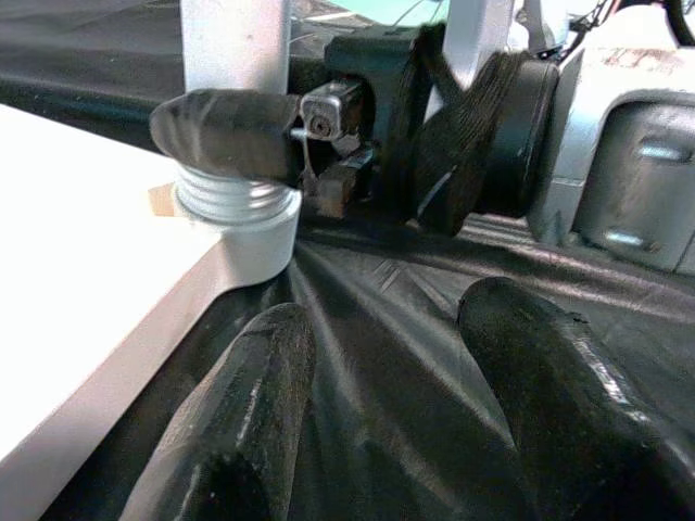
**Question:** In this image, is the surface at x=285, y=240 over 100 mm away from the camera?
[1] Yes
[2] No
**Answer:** [1]

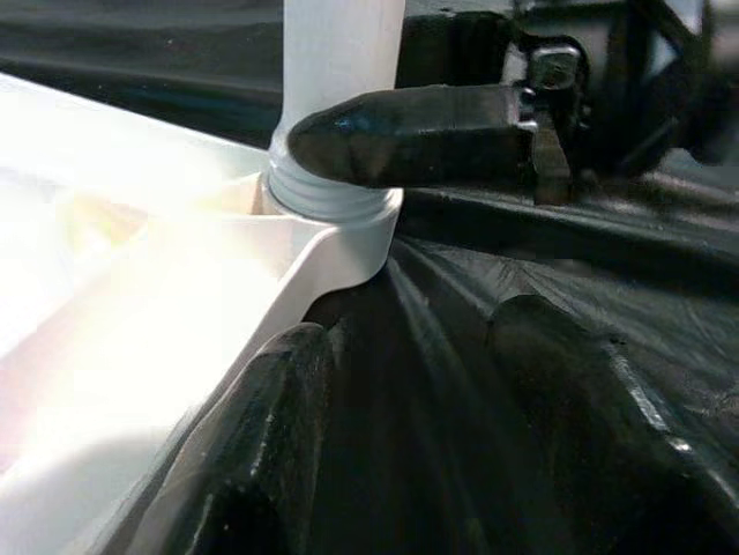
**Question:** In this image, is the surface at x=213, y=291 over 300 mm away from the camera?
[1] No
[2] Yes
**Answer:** [1]

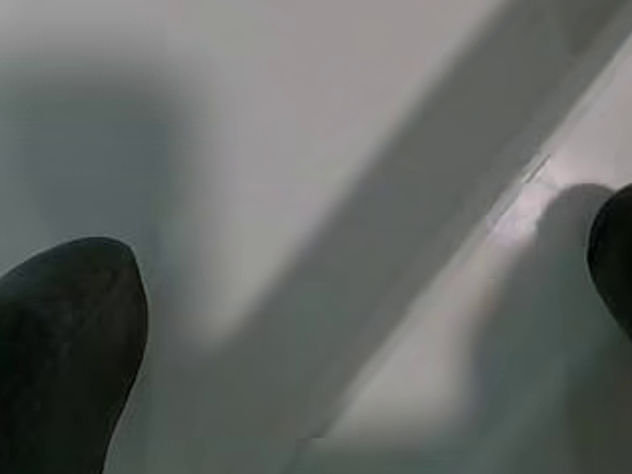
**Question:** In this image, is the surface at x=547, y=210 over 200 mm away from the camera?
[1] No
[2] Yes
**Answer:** [1]

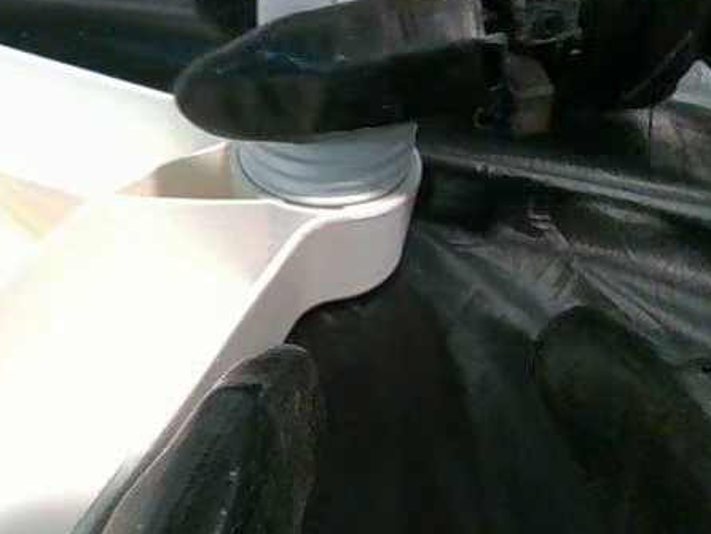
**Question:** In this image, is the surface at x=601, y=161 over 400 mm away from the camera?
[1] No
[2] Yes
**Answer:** [1]

